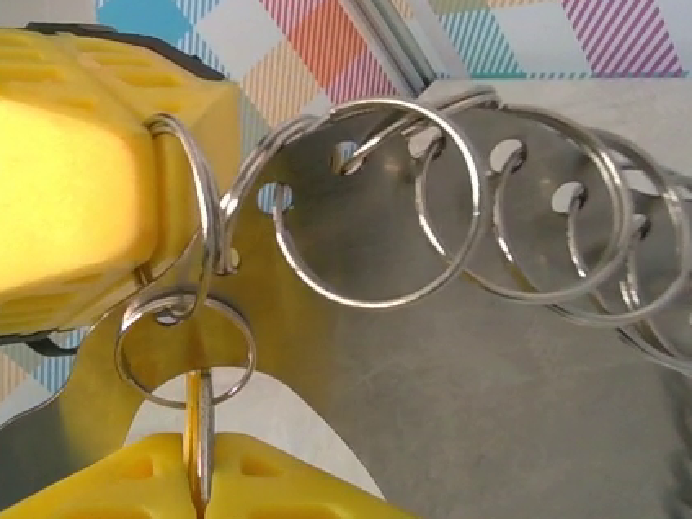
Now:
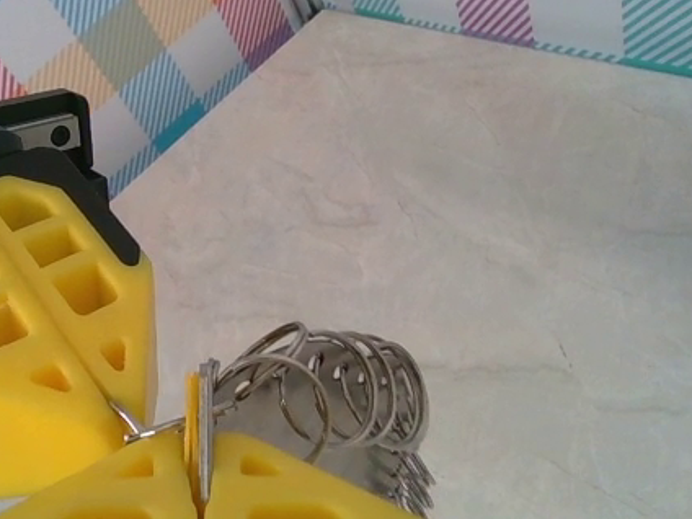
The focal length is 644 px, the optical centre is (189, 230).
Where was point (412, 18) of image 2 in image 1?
[534, 72]
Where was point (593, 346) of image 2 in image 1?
out of view
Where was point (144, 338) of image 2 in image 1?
moved
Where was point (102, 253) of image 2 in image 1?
moved
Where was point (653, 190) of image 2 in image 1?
out of view
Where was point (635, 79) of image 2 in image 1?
out of view
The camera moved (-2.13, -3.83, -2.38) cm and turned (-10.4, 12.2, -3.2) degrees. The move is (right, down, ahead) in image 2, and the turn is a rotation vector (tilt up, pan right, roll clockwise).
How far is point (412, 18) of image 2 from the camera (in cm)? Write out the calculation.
Match in image 1: (534, 72)
Lens distortion: small
Without the rotation = (534, 72) rotated by (10.4, -12.2, 3.2) degrees = (398, -23)
Disparity in y = -23 - 18 = -41 px
Pixels from centre = -23 - 230 = -253 px
Depth = (focal length * move down - pixels from centre * move ahead) / disparity = (644 * (-3.83) - (-253) * (-2.38)) / (-41) = (-2466.52 - 602.14) / (-41) = -3068.66 / (-41) = 74.8 cm
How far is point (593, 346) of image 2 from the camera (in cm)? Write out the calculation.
Match in image 1: out of view, so can't triangulate
Depth: about 40.9 cm
